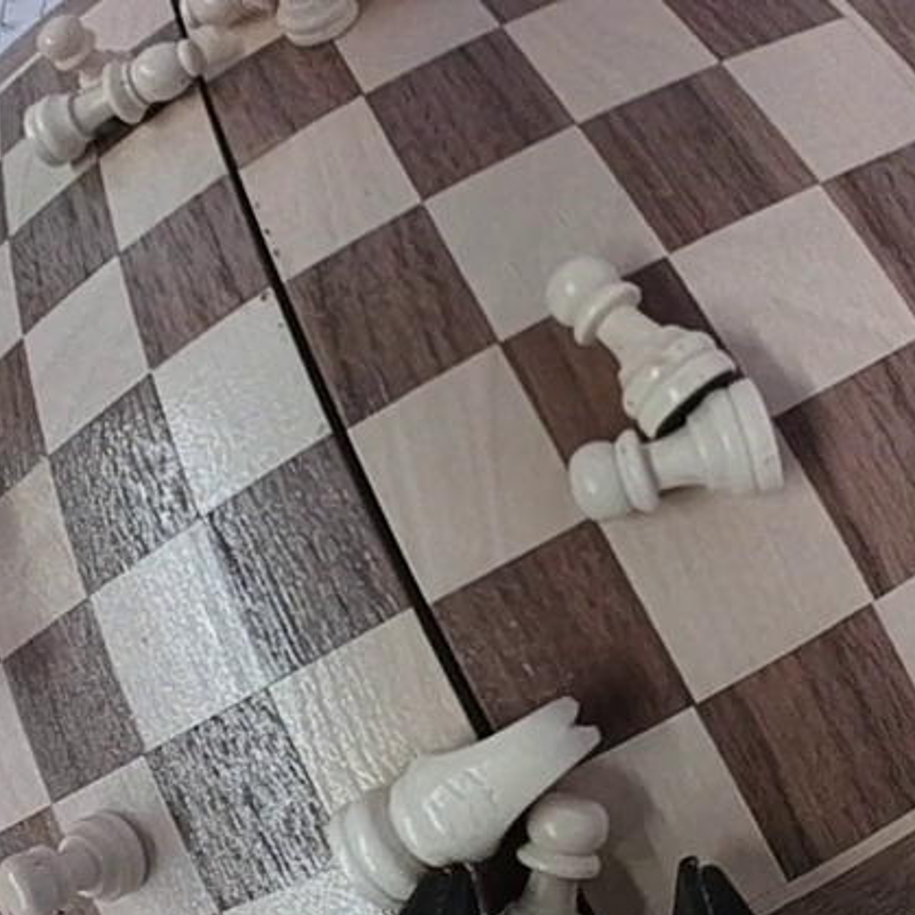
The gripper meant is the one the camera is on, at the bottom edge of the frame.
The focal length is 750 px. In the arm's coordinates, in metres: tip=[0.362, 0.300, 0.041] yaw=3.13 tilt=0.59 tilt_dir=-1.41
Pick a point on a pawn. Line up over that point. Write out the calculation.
Pawn: at (553, 885)
Spot straight below the gripper: (569, 900)
Gap right in the image: about -0.002 m
Gap up in the image: about 0.002 m
Image right, in the arm's axes = (cos(yaw), sin(yaw)) = (cos(3.13), sin(3.13)) = (-1.000, 0.012)
Image up, in the arm's axes = (-sin(yaw), cos(yaw)) = (-0.012, -1.000)
Move = gap right * image right + gap up * image up = -0.002 * (-1.000, 0.012) + 0.002 * (-0.012, -1.000) = (0.002, -0.002) m
New position = tip + move = (0.362, 0.300) + (0.002, -0.002) = (0.364, 0.298) m
Distance to move = sqrt(0.002^2 + (-0.002)^2) = 0.003 m
Already lined up (within 0.02 m)? 0.003 < 0.02, so yes
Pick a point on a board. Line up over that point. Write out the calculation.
Board: at (907, 459)
Spot straight below the gripper: (569, 900)
Gap right in the image: about 0.051 m
Gap up in the image: about 0.060 m
Image right, in the arm's axes = (cos(yaw), sin(yaw)) = (cos(3.13), sin(3.13)) = (-1.000, 0.012)
Image up, in the arm's axes = (-sin(yaw), cos(yaw)) = (-0.012, -1.000)
Move = gap right * image right + gap up * image up = 0.051 * (-1.000, 0.012) + 0.060 * (-0.012, -1.000) = (-0.052, -0.059) m
New position = tip + move = (0.362, 0.300) + (-0.052, -0.059) = (0.310, 0.241) m
Distance to move = sqrt((-0.052)^2 + (-0.059)^2) = 0.079 m
Already lined up (within 0.02 m)? 0.079 >= 0.02, so no
